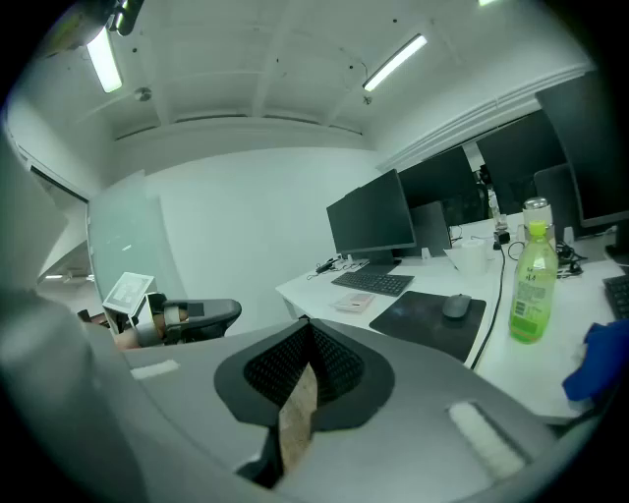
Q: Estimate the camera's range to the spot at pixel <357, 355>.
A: around 6 cm
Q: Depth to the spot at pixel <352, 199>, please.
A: around 74 cm
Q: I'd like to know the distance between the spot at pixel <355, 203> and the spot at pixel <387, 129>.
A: around 319 cm
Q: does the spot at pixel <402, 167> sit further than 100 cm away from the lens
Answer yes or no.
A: yes
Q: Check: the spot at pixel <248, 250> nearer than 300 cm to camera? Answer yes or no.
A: yes
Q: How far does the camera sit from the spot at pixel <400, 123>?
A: around 217 cm
